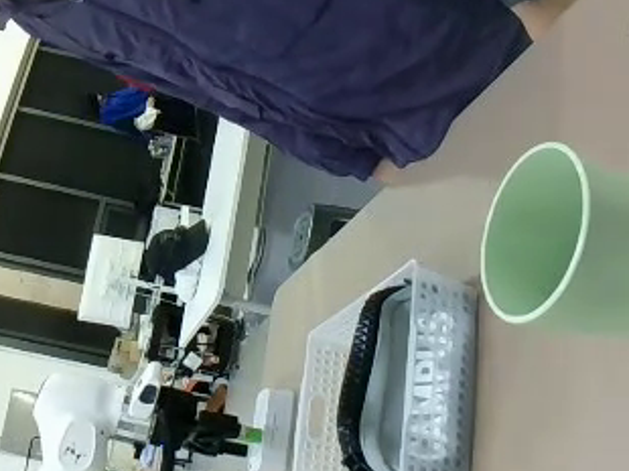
Give the depth of pixel (x=337, y=25) relative to the camera. I'd say 31.5 in.
How much more depth does pixel (x=431, y=88) have than pixel (x=597, y=256)? 21.9 in.
From where this photo was taken, how far away is pixel (x=187, y=37)? Pixel (x=187, y=37) sits about 32.5 in away.
Estimate depth: pixel (x=412, y=116). It's roughly 35.2 in from the lens.
Looking at this photo, what's the depth of pixel (x=374, y=9)? About 31.2 in.
How far is pixel (x=337, y=25) located from pixel (x=374, y=9)? About 1.7 in.
depth from camera for pixel (x=112, y=21) I'd estimate 33.6 in.
